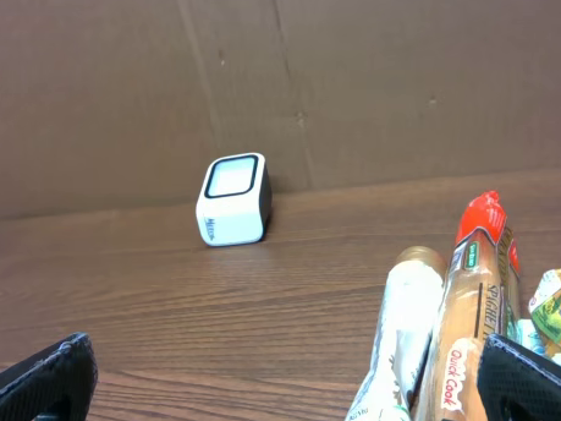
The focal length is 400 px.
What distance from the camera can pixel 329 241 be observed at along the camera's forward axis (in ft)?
1.640

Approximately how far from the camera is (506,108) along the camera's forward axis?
0.529 metres

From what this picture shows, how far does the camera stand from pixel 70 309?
0.490m

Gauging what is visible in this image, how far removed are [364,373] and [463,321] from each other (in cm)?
9.9

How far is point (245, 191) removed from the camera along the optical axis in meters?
0.538

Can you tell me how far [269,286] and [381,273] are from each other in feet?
0.403

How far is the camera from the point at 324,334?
0.358 metres

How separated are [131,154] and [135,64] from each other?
0.168 metres

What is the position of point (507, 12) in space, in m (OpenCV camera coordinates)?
(0.279, -0.242, 0.478)

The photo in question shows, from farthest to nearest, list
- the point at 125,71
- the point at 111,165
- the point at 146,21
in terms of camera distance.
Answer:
the point at 111,165, the point at 125,71, the point at 146,21

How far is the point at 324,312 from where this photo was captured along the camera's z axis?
383mm

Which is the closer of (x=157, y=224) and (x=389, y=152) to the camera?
(x=389, y=152)

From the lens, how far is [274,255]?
50.1cm

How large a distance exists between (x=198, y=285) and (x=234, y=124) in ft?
0.958

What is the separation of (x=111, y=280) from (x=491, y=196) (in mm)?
465

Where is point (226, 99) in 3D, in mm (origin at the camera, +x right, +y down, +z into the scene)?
(-86, -177, 636)

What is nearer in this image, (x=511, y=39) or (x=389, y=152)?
(x=511, y=39)

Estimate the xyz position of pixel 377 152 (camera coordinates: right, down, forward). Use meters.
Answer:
(0.149, -0.089, 0.608)

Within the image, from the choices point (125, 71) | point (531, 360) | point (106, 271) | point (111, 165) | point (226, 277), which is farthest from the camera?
point (111, 165)

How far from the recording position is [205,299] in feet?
1.469

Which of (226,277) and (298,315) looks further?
(226,277)

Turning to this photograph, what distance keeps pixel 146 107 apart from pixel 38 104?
0.771 ft

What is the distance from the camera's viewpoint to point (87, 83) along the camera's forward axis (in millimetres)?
694
